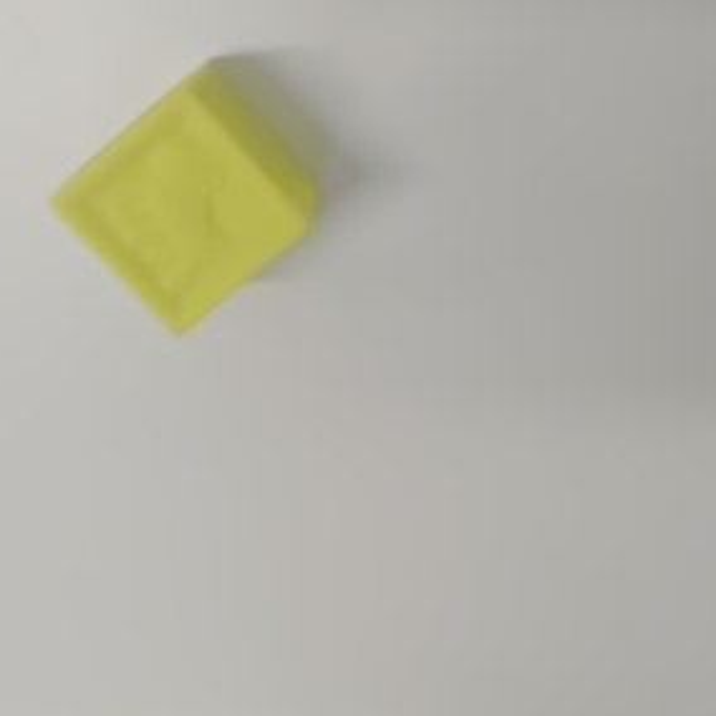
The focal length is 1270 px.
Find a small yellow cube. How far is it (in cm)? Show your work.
Position in the image: (187, 195)
Endpoints: (111, 267), (270, 135)
Size in the image = √((270 - 111)² + (267 - 135)²) = 207 px
True size ≈ 6.3 cm
Depth = focal length × true size / size in the image = 1270 × 6.3 / 207 = 38.7 cm
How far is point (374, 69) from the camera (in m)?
0.41
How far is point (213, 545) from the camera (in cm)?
45.6
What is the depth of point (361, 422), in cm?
44.4
